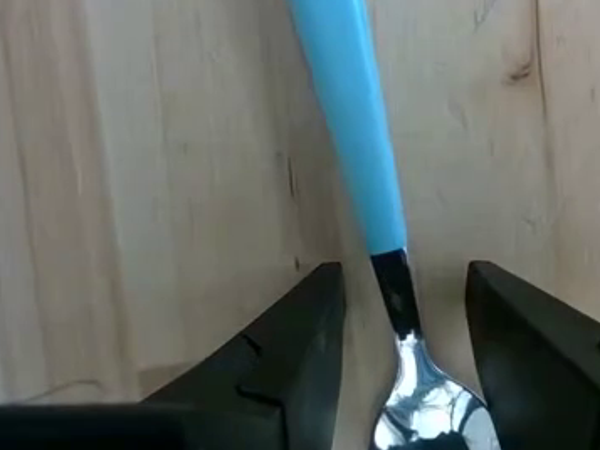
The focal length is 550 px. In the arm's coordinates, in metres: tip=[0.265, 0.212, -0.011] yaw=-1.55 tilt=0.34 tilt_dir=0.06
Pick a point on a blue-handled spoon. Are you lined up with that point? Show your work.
Blue-handled spoon: pixel (340, 86)
Where the gripper would land: (416, 294)
Offset right in the image ≈ -0.015 m
Offset up in the image ≈ 0.039 m
Image right, in the arm's axes = (cos(yaw), sin(yaw)) = (cos(-1.55), sin(-1.55)) = (0.021, -1.000)
Image up, in the arm's axes = (-sin(yaw), cos(yaw)) = (1.000, 0.021)
Move = offset right × image right + offset up × image up = -0.015 × (0.021, -1.000) + 0.039 × (1.000, 0.021) = (0.039, 0.016) m
Goal = tip + move = (0.265, 0.212) + (0.039, 0.016) = (0.304, 0.228) m
Length of the move = √(0.039² + 0.016²) = 0.042 m
Lined up (within 0.02 m)? 0.042 ≥ 0.02, so no
